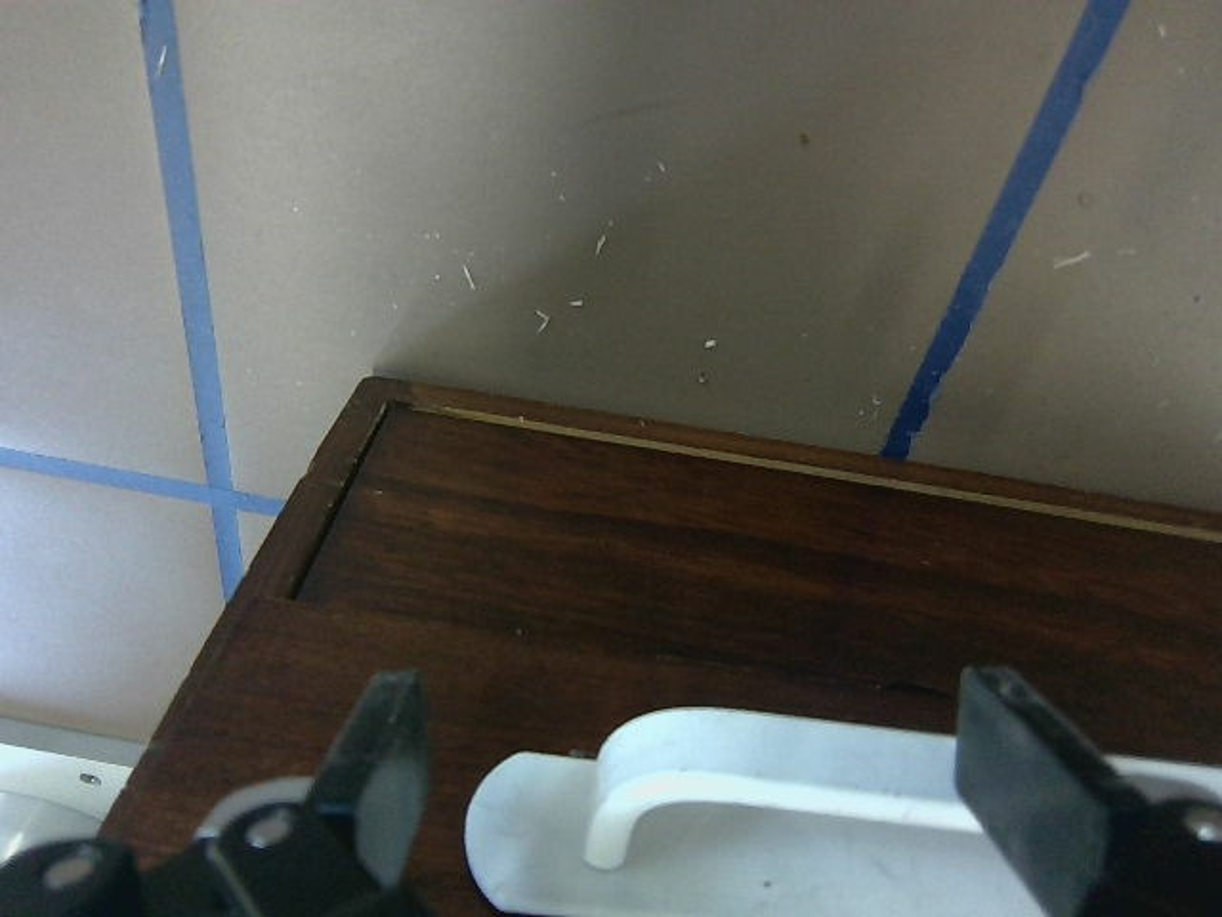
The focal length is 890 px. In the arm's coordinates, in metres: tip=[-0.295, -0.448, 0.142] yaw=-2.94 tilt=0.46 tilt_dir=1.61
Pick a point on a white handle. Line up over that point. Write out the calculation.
White handle: at (802, 774)
Going straight down, the gripper lands at: (709, 287)
Error right in the image ~ 0.021 m
Error up in the image ~ -0.018 m
Image right, in the arm's axes = (cos(yaw), sin(yaw)) = (cos(-2.94), sin(-2.94)) = (-0.980, -0.200)
Image up, in the arm's axes = (-sin(yaw), cos(yaw)) = (0.200, -0.980)
Move = error right * image right + error up * image up = 0.021 * (-0.980, -0.200) + (-0.018) * (0.200, -0.980) = (-0.024, 0.013) m
New position = tip + move = (-0.295, -0.448) + (-0.024, 0.013) = (-0.319, -0.435) m
Distance to move = sqrt((-0.024)**2 + 0.013**2) = 0.027 m
Already lined up (within 0.02 m)? 0.027 >= 0.02, so no
